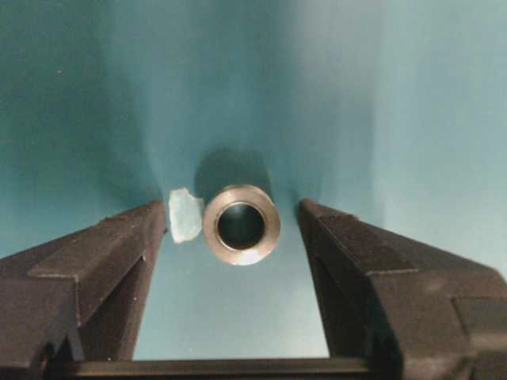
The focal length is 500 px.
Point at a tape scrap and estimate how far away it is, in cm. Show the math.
Pixel: (184, 214)
Opposite edges: (186, 188), (186, 241)
Apparent span = 241 - 188 = 53 px
True span ≈ 1.8 cm
Depth = focal length × true span / apparent span = 500 × 1.8 / 53 = 17.0 cm
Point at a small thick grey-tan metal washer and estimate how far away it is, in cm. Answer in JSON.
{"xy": [242, 226], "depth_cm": 17.1}
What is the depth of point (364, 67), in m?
0.162
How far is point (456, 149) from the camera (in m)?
0.166
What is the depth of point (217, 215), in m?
0.162
